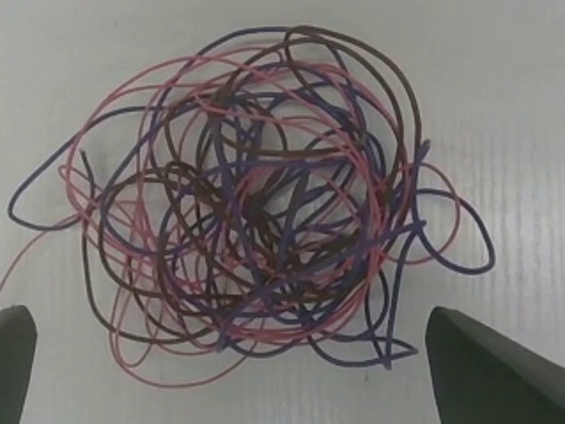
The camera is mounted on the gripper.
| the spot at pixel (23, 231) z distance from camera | 29.1 centimeters |
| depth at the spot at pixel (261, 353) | 27.1 centimeters |
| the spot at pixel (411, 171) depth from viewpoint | 26.1 centimeters |
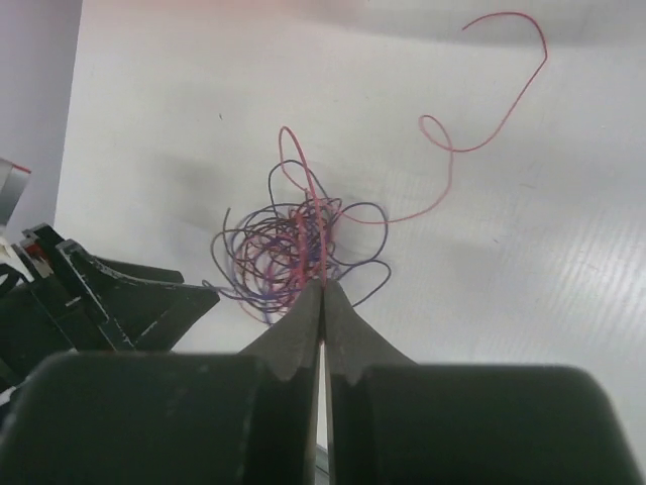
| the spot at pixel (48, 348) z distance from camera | 24.0 centimeters |
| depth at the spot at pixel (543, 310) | 26.8 centimeters |
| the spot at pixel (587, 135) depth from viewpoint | 25.4 centimeters |
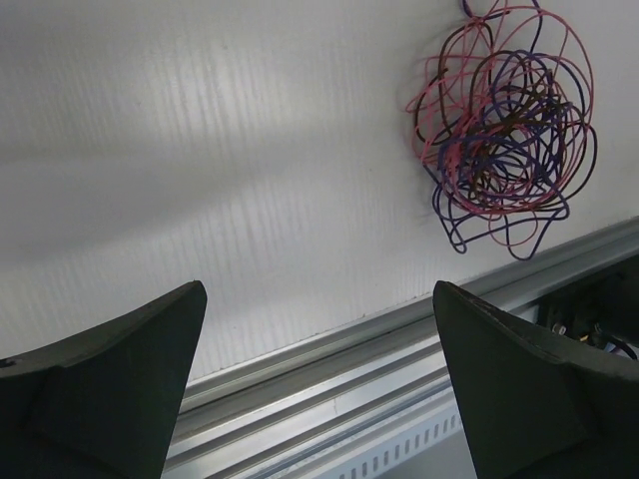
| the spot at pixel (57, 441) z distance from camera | 7.0 centimeters |
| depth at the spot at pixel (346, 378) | 29.2 centimeters |
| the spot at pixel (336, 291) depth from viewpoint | 25.7 centimeters |
